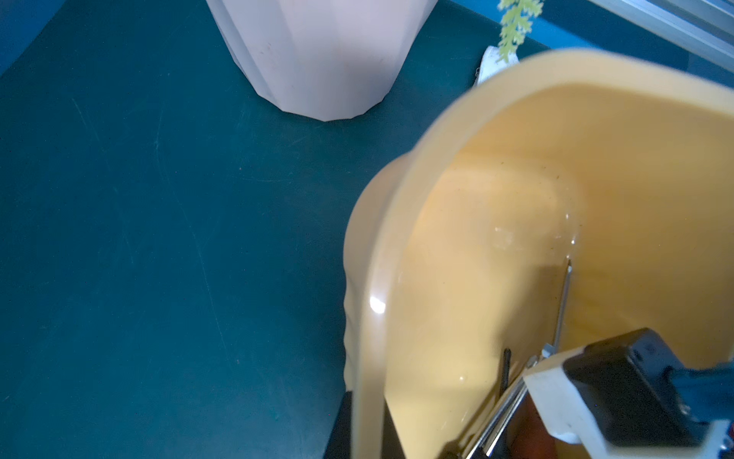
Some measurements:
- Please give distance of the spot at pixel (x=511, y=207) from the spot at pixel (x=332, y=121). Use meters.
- About 0.155 m
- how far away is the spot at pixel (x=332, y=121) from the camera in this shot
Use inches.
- About 8.7 in
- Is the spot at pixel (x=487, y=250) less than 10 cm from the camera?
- Nope
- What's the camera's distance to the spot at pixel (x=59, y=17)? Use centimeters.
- About 20.1 cm
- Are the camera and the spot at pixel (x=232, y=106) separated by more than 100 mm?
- Yep
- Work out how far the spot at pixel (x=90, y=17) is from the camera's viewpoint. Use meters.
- About 0.206 m
